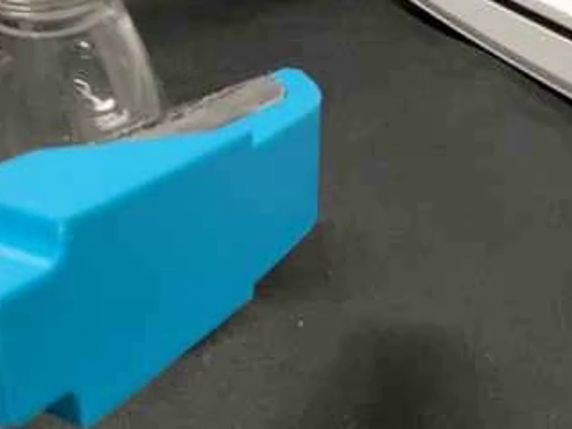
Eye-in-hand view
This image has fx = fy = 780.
Roughly how far is point [416, 376] from the flask at [51, 27] in the actual scene in millimetres? Don't use digits.
One hundred forty-six millimetres.
Do you think point [538, 81] or the flask at [51, 27] is closer to the camera?
The flask at [51, 27].
Does the camera see point [459, 209] at a greater distance than point [416, 376]?
Yes.
Is it point [472, 271] or point [479, 135] that's closer to the camera?
Point [472, 271].
Depth to point [540, 175], please. [millimetres] Don't use digits.
Two hundred ninety-eight millimetres.
depth of point [447, 282]
[millimetres] Don't use digits.
Two hundred fifty-eight millimetres.
Checking: how far is point [538, 81] from point [479, 135] in millimetres? Don't use digits.
Forty-eight millimetres.
Between point [459, 209] and point [447, 282], what's the distance in millimetres? Don't use digits.
Thirty-seven millimetres.
